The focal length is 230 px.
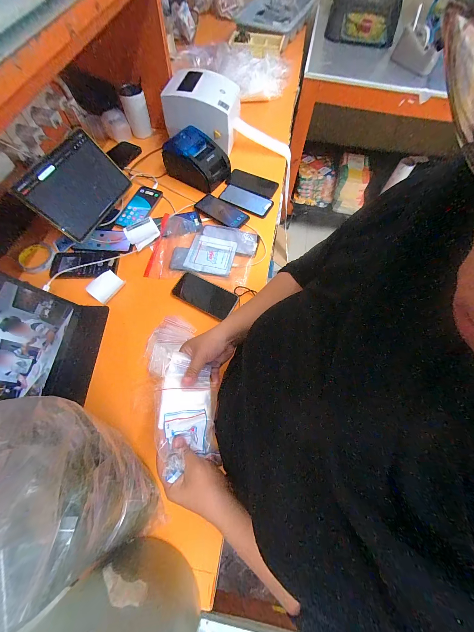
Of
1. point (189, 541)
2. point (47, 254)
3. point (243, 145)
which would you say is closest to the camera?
point (189, 541)

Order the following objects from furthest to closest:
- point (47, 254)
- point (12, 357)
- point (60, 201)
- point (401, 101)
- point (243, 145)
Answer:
point (401, 101) > point (243, 145) > point (47, 254) > point (60, 201) > point (12, 357)

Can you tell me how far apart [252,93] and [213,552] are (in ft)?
4.639

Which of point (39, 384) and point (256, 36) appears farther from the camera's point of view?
point (256, 36)

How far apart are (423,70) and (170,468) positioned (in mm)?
1712

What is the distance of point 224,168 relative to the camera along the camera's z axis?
2.517 feet

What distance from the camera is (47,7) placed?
1.147 ft

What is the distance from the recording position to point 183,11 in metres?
1.171

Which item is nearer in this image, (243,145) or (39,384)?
(39,384)

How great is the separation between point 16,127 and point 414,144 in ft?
6.952

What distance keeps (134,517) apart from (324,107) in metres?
1.771

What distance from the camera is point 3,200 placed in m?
0.578

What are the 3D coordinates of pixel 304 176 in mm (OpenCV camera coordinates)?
(453, -932, 1551)

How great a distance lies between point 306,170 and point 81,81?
4.204 feet

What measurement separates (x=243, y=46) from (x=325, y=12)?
0.633m

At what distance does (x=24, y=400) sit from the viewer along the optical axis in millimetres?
289

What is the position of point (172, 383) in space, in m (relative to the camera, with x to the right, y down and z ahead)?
(-0.103, 0.108, 0.373)

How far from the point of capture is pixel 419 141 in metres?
1.557

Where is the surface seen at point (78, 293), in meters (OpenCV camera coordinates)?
(-0.428, -0.060, 0.628)

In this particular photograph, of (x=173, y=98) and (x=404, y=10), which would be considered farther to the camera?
(x=404, y=10)

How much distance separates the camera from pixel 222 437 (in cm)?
37.2

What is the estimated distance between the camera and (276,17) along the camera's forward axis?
111.7 centimetres

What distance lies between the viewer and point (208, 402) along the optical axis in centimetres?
36.9
